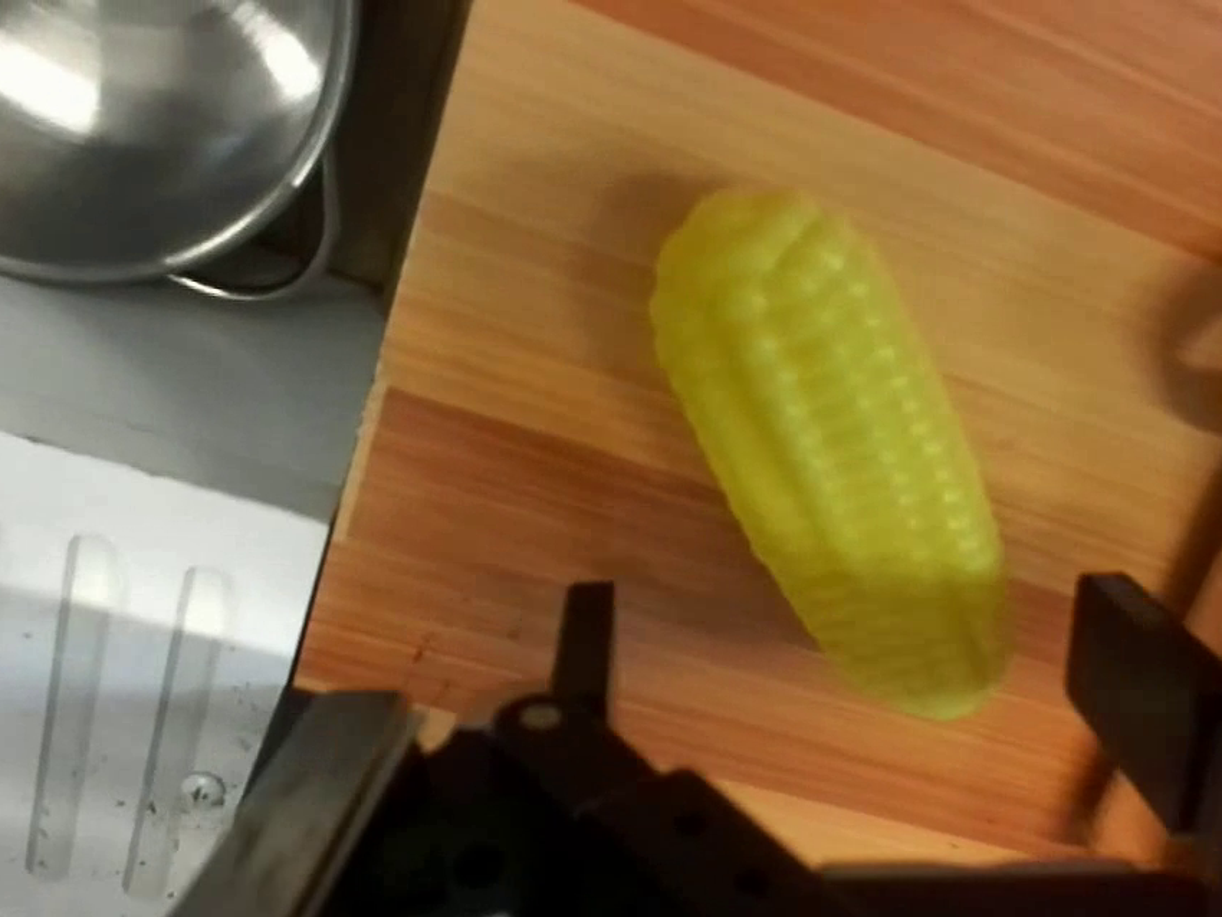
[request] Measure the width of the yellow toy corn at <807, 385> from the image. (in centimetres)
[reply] 3.2 centimetres.
